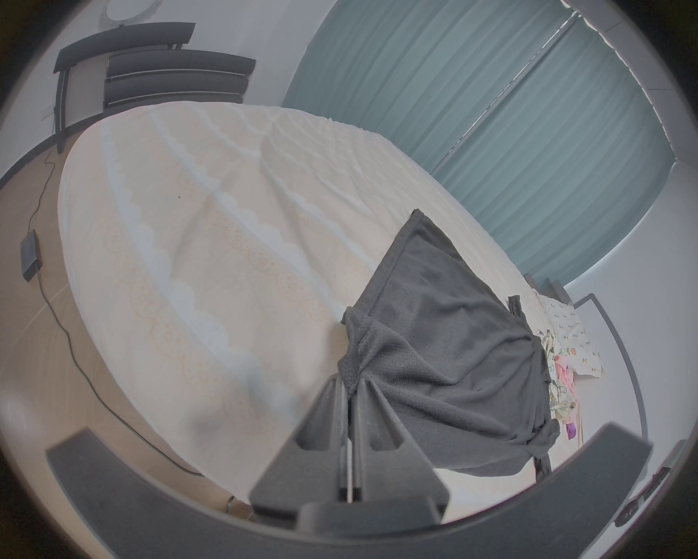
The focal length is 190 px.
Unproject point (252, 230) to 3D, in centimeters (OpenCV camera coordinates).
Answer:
(-7.7, -3.9, 13.8)

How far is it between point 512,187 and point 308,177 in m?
1.712

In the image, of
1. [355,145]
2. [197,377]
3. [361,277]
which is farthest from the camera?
[355,145]

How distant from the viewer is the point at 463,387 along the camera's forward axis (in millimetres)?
152

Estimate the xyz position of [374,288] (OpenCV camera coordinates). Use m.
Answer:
(0.024, 0.008, 0.172)

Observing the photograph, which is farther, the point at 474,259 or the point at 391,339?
the point at 474,259

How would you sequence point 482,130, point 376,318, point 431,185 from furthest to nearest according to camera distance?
point 482,130
point 431,185
point 376,318

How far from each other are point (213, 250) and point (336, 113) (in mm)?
2100

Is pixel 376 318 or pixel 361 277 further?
pixel 361 277

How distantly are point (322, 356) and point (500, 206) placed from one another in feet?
5.931

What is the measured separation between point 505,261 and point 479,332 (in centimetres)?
98.1

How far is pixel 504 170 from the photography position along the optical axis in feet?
3.516

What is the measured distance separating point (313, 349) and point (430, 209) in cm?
50.3

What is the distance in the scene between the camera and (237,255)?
0.122 meters

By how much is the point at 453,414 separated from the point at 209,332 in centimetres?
18.8

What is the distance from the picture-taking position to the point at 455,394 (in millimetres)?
140

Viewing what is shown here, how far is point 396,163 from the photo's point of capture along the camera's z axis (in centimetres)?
66.8

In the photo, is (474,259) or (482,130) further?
(482,130)

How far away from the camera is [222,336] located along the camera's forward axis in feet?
0.299

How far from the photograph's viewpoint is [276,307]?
117 mm

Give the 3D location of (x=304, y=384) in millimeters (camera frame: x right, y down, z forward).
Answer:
(-26, 61, 100)

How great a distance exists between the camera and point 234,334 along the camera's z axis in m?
0.095

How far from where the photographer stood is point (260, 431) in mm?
76
